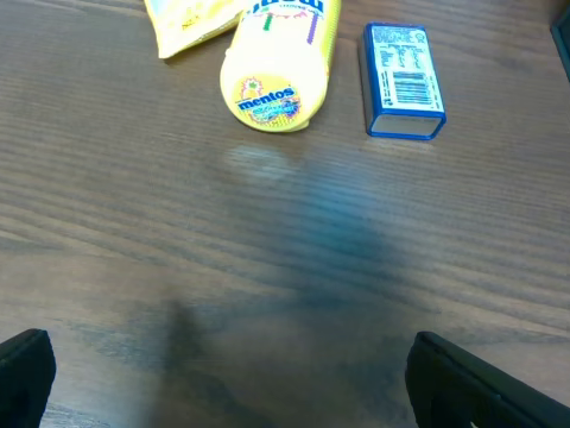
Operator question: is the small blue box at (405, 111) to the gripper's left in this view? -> no
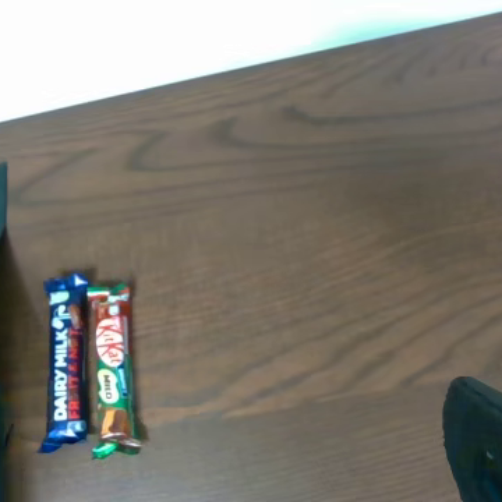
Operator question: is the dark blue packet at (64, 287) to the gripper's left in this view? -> yes
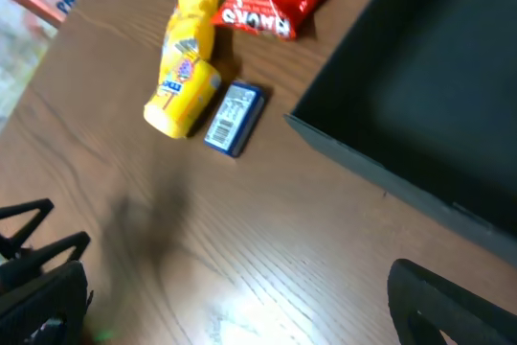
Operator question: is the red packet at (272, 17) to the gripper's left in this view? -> no
